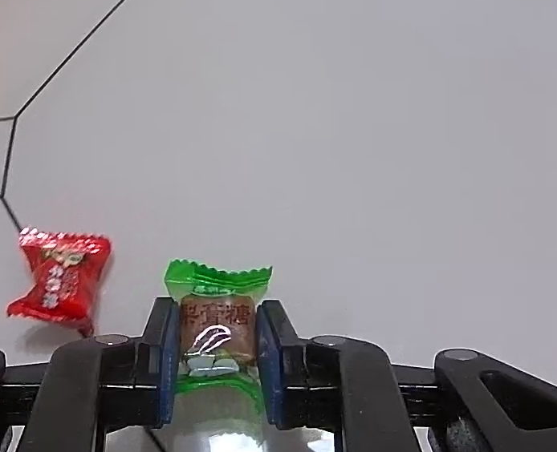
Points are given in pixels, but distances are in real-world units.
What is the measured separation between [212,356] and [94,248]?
0.076 meters

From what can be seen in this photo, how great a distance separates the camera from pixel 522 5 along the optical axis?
29.5 cm

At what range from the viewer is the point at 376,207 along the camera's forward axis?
219mm

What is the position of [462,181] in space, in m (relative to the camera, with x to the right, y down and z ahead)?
(0.072, -0.016, 0.226)

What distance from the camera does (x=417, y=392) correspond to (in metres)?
0.090

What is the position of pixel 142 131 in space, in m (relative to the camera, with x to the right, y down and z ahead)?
(-0.055, -0.038, 0.238)

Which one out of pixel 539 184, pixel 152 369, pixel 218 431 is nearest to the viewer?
pixel 152 369

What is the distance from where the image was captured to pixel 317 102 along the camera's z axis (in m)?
0.249

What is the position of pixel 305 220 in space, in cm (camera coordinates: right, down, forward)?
(1.0, -0.2, 21.5)

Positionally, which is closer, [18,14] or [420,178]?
[420,178]

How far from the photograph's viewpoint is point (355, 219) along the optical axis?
0.216m

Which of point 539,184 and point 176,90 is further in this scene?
point 176,90

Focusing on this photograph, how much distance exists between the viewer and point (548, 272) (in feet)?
0.667

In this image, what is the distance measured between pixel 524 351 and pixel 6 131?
22.2cm

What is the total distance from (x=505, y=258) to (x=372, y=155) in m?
0.066

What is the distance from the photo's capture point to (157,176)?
0.741 feet

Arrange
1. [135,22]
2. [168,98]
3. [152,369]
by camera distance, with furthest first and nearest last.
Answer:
[135,22] > [168,98] > [152,369]

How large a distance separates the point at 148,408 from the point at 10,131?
187 mm

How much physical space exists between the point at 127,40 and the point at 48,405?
233 millimetres

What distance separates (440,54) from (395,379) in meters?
0.218

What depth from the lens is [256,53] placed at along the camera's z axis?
0.267m

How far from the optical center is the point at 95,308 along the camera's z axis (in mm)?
193

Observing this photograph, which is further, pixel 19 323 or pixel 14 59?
pixel 14 59
